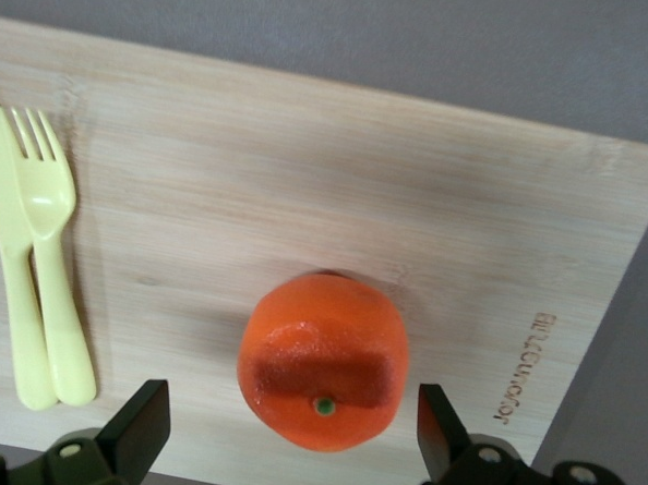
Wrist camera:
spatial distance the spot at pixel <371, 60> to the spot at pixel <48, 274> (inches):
7
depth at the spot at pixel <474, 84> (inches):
7
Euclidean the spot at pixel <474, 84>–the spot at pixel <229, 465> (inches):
10
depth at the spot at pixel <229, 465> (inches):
10
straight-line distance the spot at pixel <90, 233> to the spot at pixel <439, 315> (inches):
7
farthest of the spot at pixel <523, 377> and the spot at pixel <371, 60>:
spot at pixel <523, 377>
